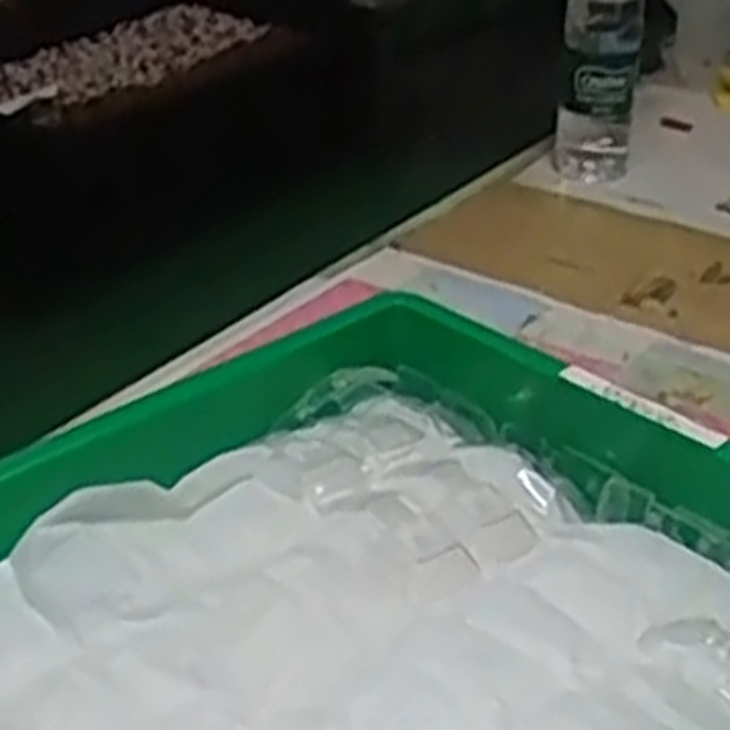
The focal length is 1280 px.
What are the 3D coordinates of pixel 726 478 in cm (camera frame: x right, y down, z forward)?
(17.8, 5.6, 61.8)

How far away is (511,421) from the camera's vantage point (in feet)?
2.307

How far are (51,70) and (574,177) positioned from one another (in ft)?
1.683

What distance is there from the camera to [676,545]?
0.612 m

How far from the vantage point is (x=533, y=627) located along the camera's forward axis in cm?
54.8

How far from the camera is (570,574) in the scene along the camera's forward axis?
1.930ft

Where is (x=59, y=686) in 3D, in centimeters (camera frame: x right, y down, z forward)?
(-12.4, 13.1, 52.4)

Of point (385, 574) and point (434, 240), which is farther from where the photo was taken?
point (434, 240)

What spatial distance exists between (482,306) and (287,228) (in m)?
0.456

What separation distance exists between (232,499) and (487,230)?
1.514 feet

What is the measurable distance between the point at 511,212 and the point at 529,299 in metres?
0.157

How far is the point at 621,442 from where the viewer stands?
0.659 metres

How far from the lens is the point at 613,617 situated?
55.9 cm

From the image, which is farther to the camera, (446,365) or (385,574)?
(446,365)

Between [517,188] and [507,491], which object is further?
[517,188]

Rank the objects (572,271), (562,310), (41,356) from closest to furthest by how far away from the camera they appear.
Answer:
1. (562,310)
2. (572,271)
3. (41,356)

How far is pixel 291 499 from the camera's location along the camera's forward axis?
63.2 centimetres

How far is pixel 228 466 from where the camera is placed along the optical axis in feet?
2.112

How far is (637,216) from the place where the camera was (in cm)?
104.9

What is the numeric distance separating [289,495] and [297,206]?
0.759 m

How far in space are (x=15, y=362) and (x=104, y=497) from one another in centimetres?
63.1

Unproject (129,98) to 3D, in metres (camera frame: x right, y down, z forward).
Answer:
(-0.216, -0.244, 1.203)

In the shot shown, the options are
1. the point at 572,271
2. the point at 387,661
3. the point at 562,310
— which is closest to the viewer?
the point at 387,661
